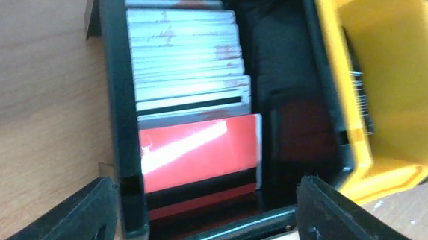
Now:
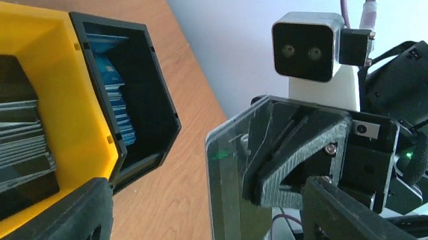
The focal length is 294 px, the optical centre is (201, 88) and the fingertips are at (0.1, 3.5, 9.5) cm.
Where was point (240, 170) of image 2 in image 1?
out of view
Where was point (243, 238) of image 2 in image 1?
out of view
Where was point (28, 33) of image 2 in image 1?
out of view
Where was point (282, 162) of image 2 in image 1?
out of view
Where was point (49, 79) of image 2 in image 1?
[379, 36]
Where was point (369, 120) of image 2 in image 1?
out of view
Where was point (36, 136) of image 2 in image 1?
[360, 95]
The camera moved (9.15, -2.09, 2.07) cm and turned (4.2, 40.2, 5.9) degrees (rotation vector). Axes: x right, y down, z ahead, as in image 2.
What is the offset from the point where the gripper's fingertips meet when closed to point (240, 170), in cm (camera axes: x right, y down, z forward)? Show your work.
In image 1: out of view, so can't triangulate
Estimated depth ≈ 13.5 cm
Right of the camera = (x − centre x) × depth ÷ focal length = (240 − 201) × 13.5 ÷ 294 = 1.8 cm
Down from the camera = (y − centre y) × depth ÷ focal length = (170 − 88) × 13.5 ÷ 294 = 3.8 cm
Offset = (right, down, depth) − fingertips = (1.8, 3.8, 13.5) − (0.1, 3.5, 9.5) = (1.7, 0.3, 4.0) cm
Is that point where the fingertips would close? no
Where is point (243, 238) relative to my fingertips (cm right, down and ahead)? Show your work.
In image 1: out of view, so can't triangulate
Estimated depth ≈ 14.5 cm
Right of the camera = (x − centre x) × depth ÷ focal length = (243 − 201) × 14.5 ÷ 294 = 2.1 cm
Down from the camera = (y − centre y) × depth ÷ focal length = (238 − 88) × 14.5 ÷ 294 = 7.4 cm
Offset = (right, down, depth) − fingertips = (2.1, 7.4, 14.5) − (0.1, 3.5, 9.5) = (2.0, 3.9, 5.0) cm
Is that point where the fingertips would close? no
